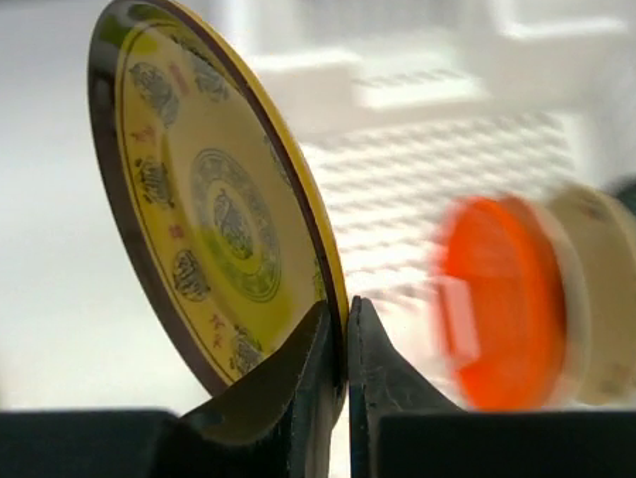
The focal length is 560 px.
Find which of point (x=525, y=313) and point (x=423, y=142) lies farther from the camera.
point (x=423, y=142)
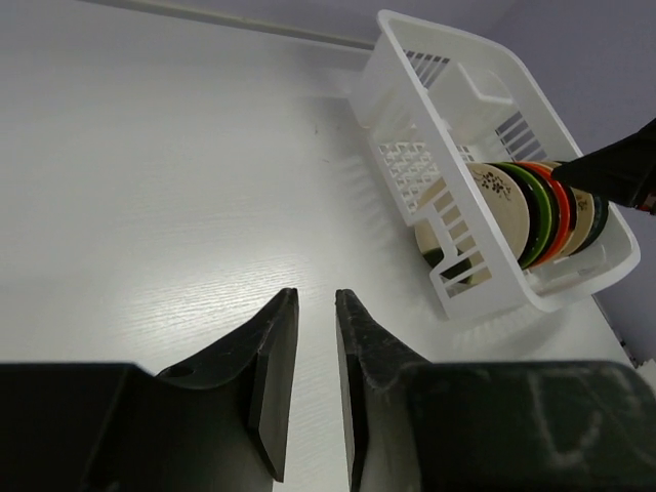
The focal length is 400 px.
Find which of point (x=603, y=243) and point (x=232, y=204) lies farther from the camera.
point (x=603, y=243)
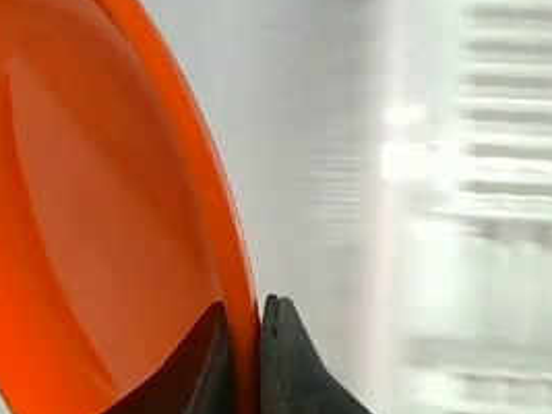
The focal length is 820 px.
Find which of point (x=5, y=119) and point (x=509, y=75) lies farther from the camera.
point (x=509, y=75)
